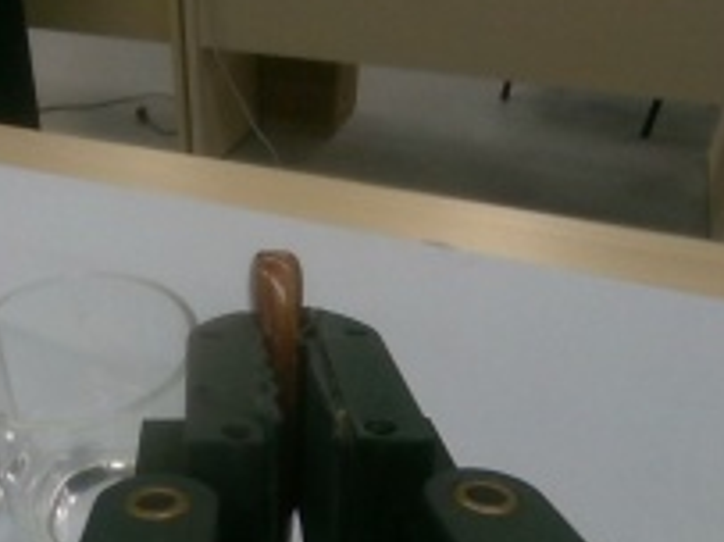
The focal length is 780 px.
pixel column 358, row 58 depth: 171.6 centimetres
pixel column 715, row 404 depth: 34.4 centimetres
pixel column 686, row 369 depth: 36.4 centimetres
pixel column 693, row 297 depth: 41.0 centimetres
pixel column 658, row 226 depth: 186.8 centimetres
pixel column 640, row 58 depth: 157.7 centimetres
